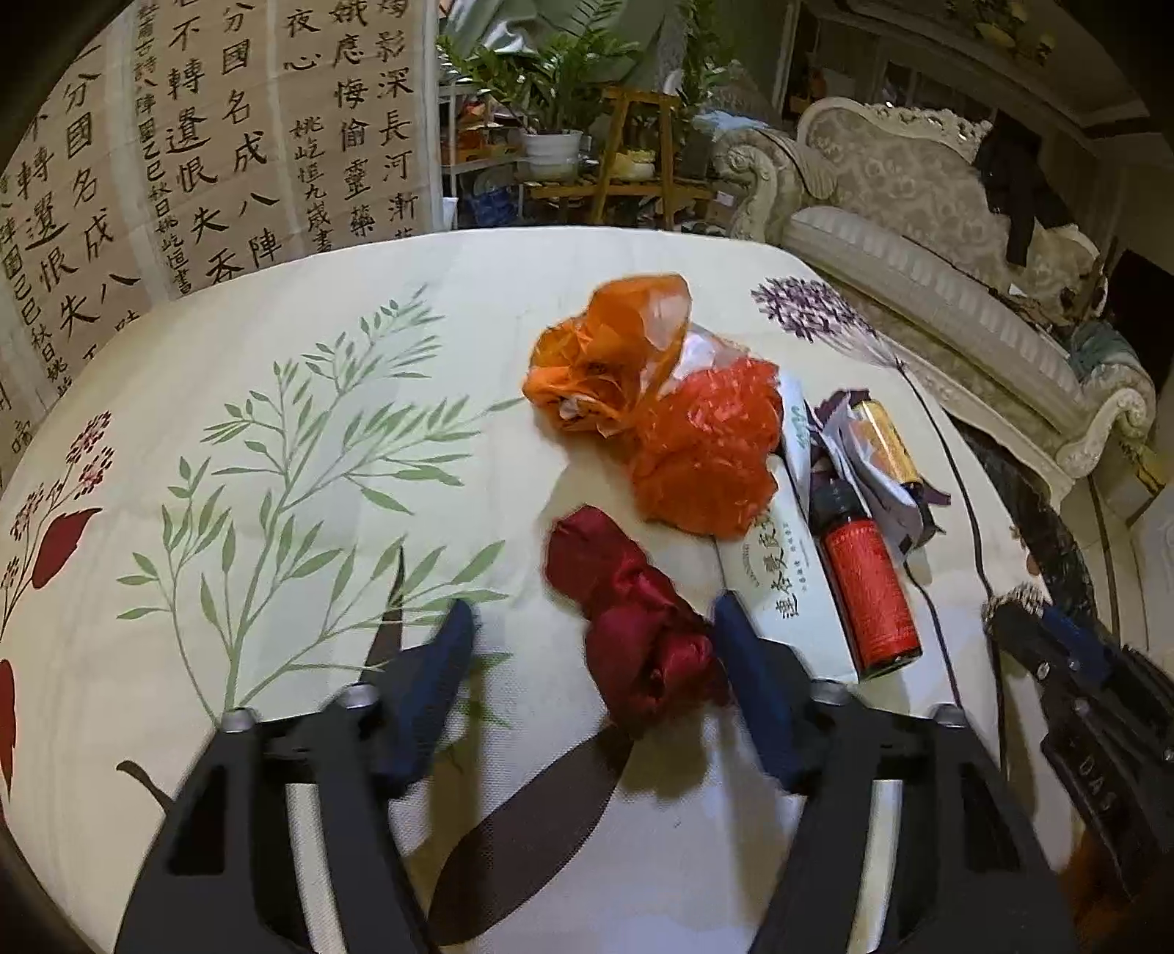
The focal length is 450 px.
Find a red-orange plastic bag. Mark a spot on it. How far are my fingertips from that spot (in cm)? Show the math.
Where the fingertips would meet: at (591, 610), depth ≈ 13.1 cm
Red-orange plastic bag: at (703, 478), depth ≈ 13.0 cm
Forward = object depth - fingertip depth = 13.0 - 13.1 = -0.1 cm
Right of the fingertips ≈ 3.3 cm
Down from the fingertips ≈ -3.9 cm
Distance = √(forward² + right² + down²) = √((-0.1)² + 3.3² + (-3.9)²) = 5.1 cm
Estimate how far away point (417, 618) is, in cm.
12.8
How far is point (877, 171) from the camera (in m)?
1.266
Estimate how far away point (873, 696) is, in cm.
11.8
